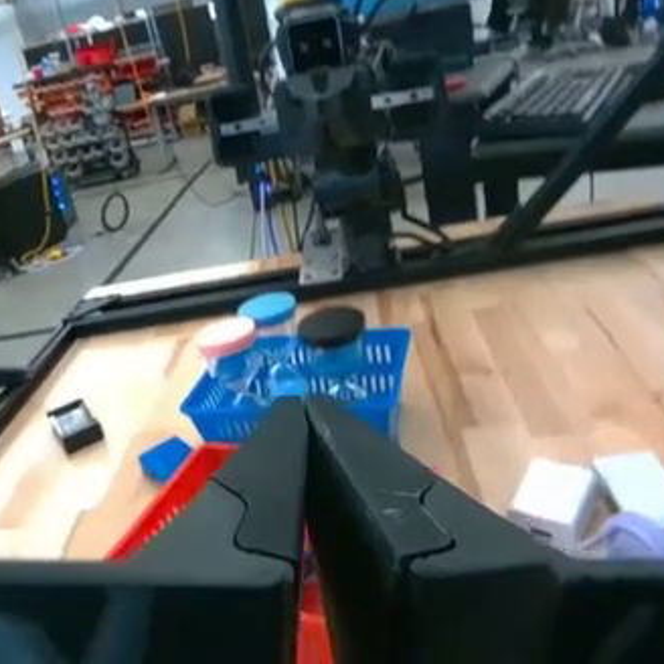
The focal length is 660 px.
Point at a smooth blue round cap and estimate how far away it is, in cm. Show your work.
Location: (272, 308)
Edges: (244, 315), (297, 302)
Apparent size = √((297 − 244)² + (315 − 302)²) = 55 px
True size ≈ 4.1 cm
Depth = focal length × true size ÷ apparent size = 660 × 4.1 ÷ 55 = 49.2 cm
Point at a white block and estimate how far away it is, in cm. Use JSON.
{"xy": [551, 509], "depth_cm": 34.7}
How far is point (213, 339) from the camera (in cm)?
45.7
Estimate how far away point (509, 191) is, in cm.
98.0
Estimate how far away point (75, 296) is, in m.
3.57
